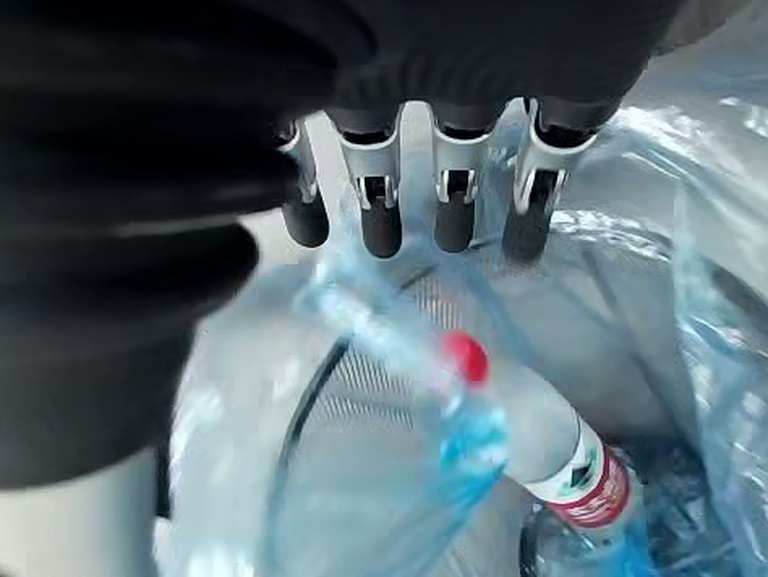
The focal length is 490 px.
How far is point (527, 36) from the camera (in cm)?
7.2
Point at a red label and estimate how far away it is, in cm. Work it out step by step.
Pixel: (600, 506)
Opposite edges: (570, 522), (624, 469)
Apparent size = √((624 − 570)² + (522 − 469)²) = 76 px
Real size ≈ 4.0 cm
Distance from the camera = focal length × real size ÷ apparent size = 490 × 4.0 ÷ 76 = 25.8 cm
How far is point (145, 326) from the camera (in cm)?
6.5
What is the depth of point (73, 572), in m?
0.108
